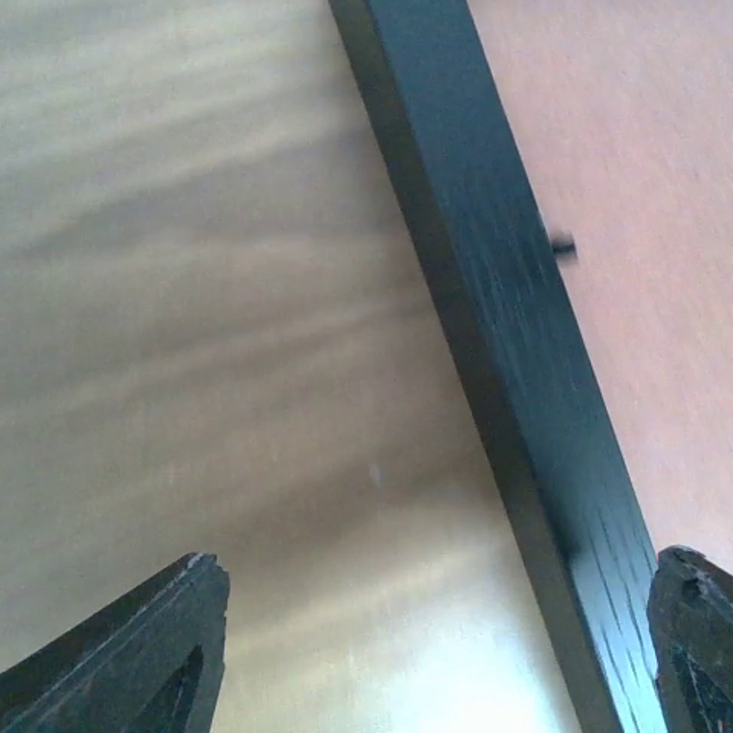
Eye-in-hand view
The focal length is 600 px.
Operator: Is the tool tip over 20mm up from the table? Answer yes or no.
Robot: yes
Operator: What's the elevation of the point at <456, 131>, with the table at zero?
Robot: approximately 25mm
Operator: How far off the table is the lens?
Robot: approximately 127mm
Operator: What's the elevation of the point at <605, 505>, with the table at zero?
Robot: approximately 25mm
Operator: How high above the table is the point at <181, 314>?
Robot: approximately 0mm
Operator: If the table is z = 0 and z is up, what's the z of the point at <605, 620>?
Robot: approximately 25mm
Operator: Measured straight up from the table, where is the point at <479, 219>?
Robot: approximately 25mm
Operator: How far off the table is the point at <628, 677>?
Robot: approximately 25mm
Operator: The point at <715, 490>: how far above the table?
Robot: approximately 20mm
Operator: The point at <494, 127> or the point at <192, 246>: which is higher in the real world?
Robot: the point at <494, 127>
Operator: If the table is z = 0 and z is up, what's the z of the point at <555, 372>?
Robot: approximately 25mm
